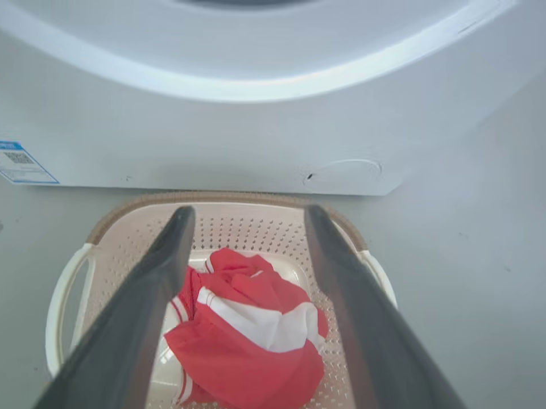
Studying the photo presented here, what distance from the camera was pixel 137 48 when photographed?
232mm

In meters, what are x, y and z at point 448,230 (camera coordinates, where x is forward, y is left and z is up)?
(0.553, -0.336, -0.051)

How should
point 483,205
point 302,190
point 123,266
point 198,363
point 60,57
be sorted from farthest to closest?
1. point 483,205
2. point 302,190
3. point 123,266
4. point 198,363
5. point 60,57

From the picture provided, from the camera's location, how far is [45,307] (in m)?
0.365

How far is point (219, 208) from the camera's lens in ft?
1.084

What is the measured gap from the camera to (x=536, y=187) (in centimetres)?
65.7

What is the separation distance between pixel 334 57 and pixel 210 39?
0.373 ft

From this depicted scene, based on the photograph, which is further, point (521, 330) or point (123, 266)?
point (521, 330)

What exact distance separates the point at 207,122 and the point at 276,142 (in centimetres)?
8.7

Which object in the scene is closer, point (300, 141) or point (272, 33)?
point (272, 33)

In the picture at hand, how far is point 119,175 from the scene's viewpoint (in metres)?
0.388

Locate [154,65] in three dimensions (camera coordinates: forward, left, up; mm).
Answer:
(247, 110, 130)

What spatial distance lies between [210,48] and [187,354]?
0.950 feet

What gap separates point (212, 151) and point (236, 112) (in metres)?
0.078

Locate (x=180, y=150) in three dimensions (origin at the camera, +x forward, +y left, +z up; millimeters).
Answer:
(341, 116, 68)

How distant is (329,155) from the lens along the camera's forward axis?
376 mm

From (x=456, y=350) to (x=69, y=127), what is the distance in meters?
0.631

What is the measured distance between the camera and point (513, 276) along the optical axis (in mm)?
539

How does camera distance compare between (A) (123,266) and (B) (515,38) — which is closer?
(B) (515,38)

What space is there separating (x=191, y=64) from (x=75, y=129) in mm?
158

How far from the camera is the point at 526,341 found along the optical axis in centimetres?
48.8

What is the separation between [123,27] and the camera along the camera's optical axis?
21.4 centimetres

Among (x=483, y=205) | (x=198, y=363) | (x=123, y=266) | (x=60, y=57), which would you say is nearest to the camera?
(x=60, y=57)
